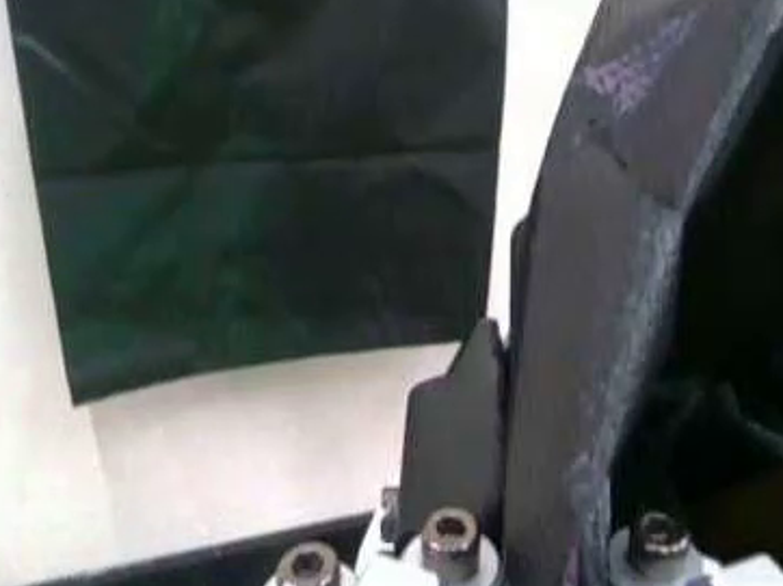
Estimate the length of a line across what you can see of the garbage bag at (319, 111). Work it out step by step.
Physical size ≈ 30.5 cm
Edge pixels: (27, 121), (500, 106)
Size in pixels = √((500 - 27)² + (121 - 106)²) = 473 px
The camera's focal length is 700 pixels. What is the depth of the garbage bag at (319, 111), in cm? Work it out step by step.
Distance from the camera = focal length × physical size / size in pixels = 700 × 30.5 / 473 = 45.1 cm
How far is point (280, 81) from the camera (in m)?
0.449
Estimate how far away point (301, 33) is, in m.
0.443
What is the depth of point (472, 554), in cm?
9.4
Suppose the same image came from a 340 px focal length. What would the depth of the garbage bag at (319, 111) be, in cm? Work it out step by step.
Distance from the camera = focal length × physical size / size in pixels = 340 × 30.5 / 473 = 21.9 cm
